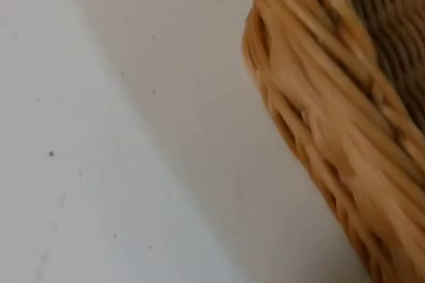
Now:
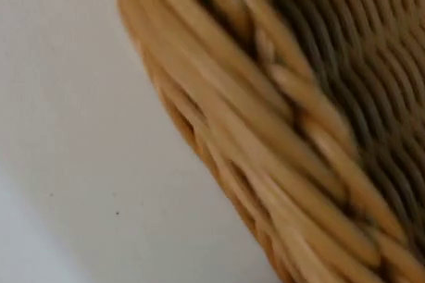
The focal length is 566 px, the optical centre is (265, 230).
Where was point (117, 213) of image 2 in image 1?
[233, 194]
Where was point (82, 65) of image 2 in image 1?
[210, 84]
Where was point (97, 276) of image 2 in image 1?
[222, 239]
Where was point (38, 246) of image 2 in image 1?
[183, 216]
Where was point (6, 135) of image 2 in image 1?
[161, 136]
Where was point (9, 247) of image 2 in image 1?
[165, 216]
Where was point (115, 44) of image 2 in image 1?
[231, 69]
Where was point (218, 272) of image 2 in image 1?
[303, 240]
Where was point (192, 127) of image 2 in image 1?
[291, 131]
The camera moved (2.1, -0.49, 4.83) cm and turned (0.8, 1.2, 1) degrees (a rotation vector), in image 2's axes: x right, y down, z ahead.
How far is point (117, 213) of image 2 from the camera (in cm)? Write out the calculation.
Same point in image 1: (233, 194)
Lens distortion: small
Corrected for the turn = (233, 194) rotated by (-0.8, -1.2, -1) degrees = (221, 203)
Parallax in x = 221 - 117 = 104 px
Pixels from centre = 221 - 265 = -44 px
Depth = (focal length * move right - pixels from centre * move ahead) / parallax = (566 * 2.1 - (-44) * 4.83) / 104 = (1188.6 - (-212.52)) / 104 = 1401.12 / 104 = 13.5 cm
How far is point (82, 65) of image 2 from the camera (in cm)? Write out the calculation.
Same point in image 1: (210, 84)
Lens distortion: small
Corrected for the turn = (210, 84) rotated by (-0.8, -1.2, -1) degrees = (196, 93)
Parallax in x = 196 - 82 = 114 px
Pixels from centre = 196 - 265 = -69 px
Depth = (focal length * move right - pixels from centre * move ahead) / parallax = (566 * 2.1 - (-69) * 4.83) / 114 = (1188.6 - (-333.27)) / 114 = 1521.87 / 114 = 13.3 cm
